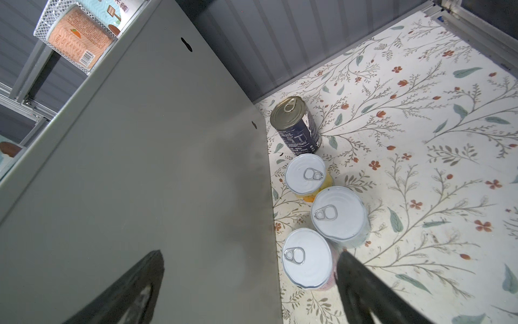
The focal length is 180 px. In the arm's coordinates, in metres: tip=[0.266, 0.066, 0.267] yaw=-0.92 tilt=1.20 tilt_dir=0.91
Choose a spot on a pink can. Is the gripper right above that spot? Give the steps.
Pink can: pixel (310, 258)
Spot straight below the gripper: (344, 290)
Offset right in the image: about -0.025 m
Offset up in the image: about 0.034 m
Image right, in the arm's axes = (cos(yaw), sin(yaw)) = (cos(-0.92), sin(-0.92)) = (0.606, -0.796)
Image up, in the arm's axes = (-sin(yaw), cos(yaw)) = (0.796, 0.606)
Move = offset right * image right + offset up * image up = -0.025 * (0.606, -0.796) + 0.034 * (0.796, 0.606) = (0.012, 0.041) m
Target = tip + move = (0.266, 0.066) + (0.012, 0.041) = (0.278, 0.107) m
Distance to move = sqrt(0.012^2 + 0.041^2) = 0.043 m
Lined up (within 0.02 m)? 0.043 >= 0.02, so no
